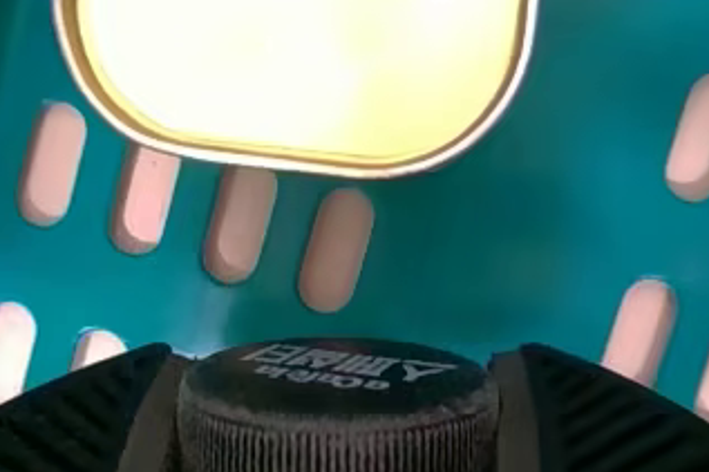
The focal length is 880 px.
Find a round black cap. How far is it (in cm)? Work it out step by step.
Position in the image: (334, 452)
Opposite edges: (181, 452), (491, 460)
Size in the image = √((491 - 181)² + (460 - 452)²) = 310 px
Real size ≈ 3.7 cm
Depth = focal length × real size / size in the image = 880 × 3.7 / 310 = 10.5 cm
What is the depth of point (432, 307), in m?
0.157
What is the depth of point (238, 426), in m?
0.099
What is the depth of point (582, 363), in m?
0.121
